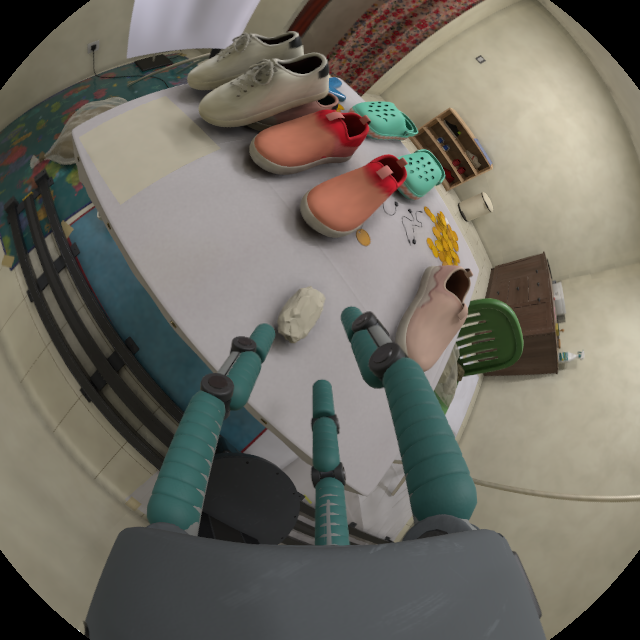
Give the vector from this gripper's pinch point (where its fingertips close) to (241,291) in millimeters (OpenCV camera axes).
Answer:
(-77, -55, 74)

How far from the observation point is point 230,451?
23.37 inches

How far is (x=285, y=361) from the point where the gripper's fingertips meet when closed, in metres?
0.098

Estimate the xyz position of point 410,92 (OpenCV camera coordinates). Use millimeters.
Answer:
(1030, -2590, 1668)

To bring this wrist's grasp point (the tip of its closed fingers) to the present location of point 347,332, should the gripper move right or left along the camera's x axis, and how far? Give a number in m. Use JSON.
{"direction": "right", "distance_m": 0.021}

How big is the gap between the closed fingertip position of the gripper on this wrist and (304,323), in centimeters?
8.0

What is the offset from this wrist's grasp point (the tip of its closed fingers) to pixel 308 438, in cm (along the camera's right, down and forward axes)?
(-0.8, 11.4, 9.0)

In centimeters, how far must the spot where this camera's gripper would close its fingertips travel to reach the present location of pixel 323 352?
11.7

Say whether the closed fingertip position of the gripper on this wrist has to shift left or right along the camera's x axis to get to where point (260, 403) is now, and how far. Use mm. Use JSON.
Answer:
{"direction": "left", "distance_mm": 57}

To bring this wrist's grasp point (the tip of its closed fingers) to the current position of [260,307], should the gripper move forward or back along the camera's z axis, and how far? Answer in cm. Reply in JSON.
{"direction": "forward", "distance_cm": 8.3}

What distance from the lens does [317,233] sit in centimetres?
30.0

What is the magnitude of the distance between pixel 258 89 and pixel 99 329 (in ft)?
2.828

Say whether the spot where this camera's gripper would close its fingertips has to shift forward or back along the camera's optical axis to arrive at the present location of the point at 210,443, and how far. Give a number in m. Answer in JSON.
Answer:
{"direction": "back", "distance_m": 0.098}

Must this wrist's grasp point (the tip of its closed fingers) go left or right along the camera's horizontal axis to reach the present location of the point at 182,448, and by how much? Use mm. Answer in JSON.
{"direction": "left", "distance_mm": 38}

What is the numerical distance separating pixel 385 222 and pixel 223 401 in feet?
1.265

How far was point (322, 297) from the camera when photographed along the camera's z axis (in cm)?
26.2

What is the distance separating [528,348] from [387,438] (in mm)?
1949

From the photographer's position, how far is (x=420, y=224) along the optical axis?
44.2 cm

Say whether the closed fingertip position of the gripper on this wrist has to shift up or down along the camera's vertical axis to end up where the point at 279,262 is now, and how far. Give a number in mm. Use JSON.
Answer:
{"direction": "up", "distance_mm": 91}

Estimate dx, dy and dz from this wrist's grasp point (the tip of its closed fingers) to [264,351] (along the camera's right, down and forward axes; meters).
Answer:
(-0.028, -0.006, -0.027)
